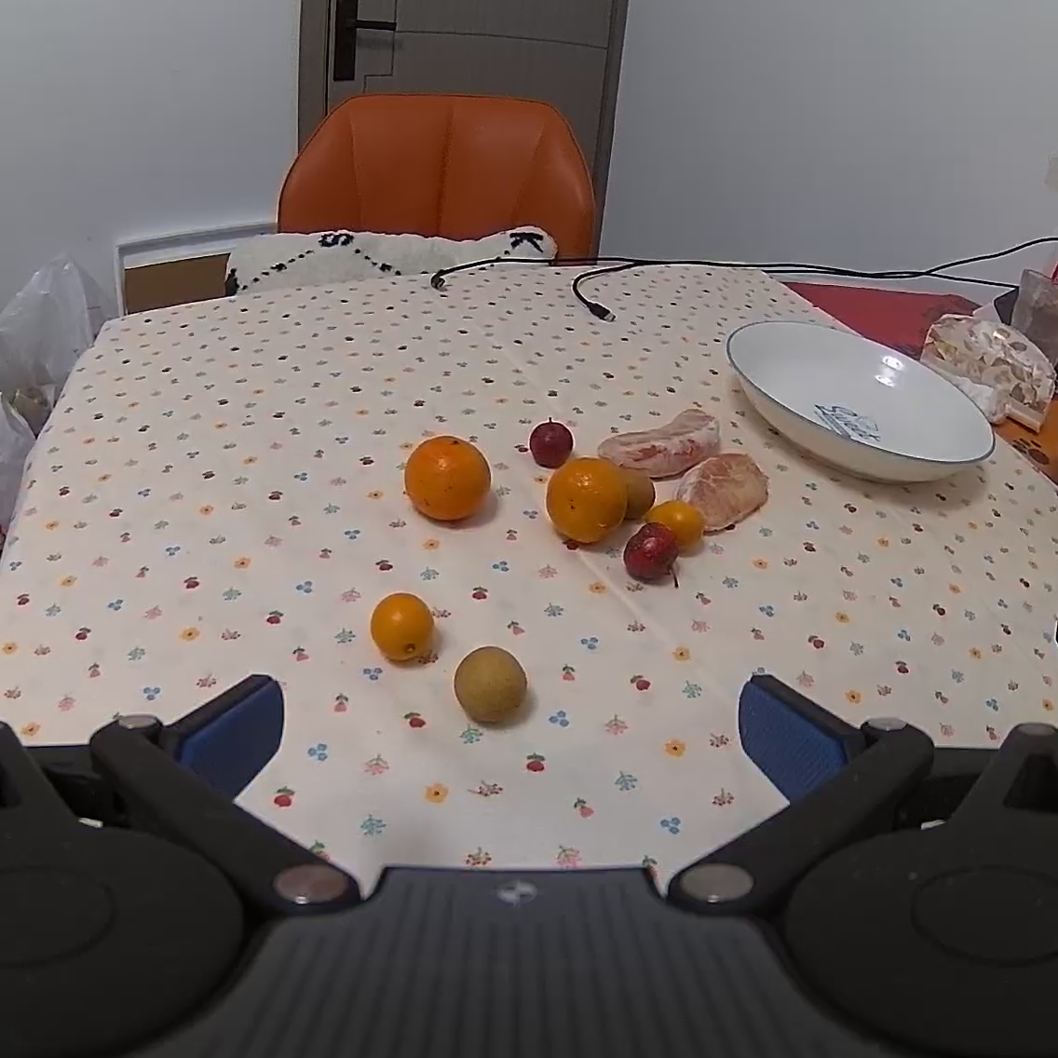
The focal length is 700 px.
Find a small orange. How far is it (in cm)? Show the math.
Location: (446, 477)
Edges: (404, 478), (490, 478)
Apparent size = 490 − 404 = 86 px
Physical size ≈ 4.1 cm
Distance = focal length × physical size ÷ apparent size = 700 × 4.1 ÷ 86 = 33.4 cm
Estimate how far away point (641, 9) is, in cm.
150.7
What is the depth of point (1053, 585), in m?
0.337
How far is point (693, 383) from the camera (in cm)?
49.4
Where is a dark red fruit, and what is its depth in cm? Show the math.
Location: (653, 544)
Edges: (630, 574), (671, 532)
Apparent size = √((671 − 630)² + (574 − 532)²) = 59 px
Physical size ≈ 2.7 cm
Distance = focal length × physical size ÷ apparent size = 700 × 2.7 ÷ 59 = 32.0 cm
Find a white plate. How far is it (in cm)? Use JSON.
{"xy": [845, 397], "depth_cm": 48.8}
